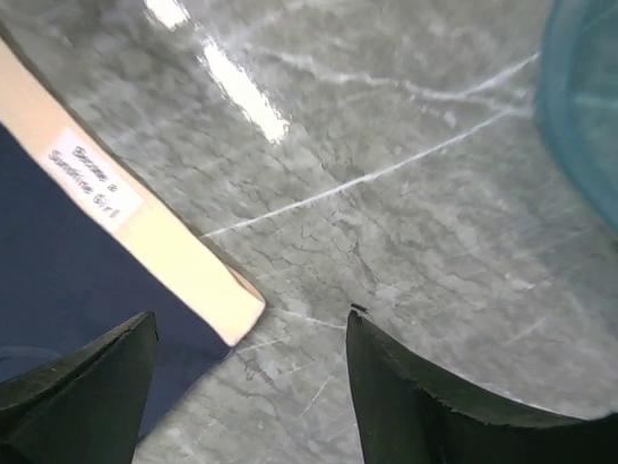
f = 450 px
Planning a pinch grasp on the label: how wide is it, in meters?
Approximately 0.030 m

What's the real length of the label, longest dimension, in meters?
Approximately 0.064 m

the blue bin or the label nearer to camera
The blue bin

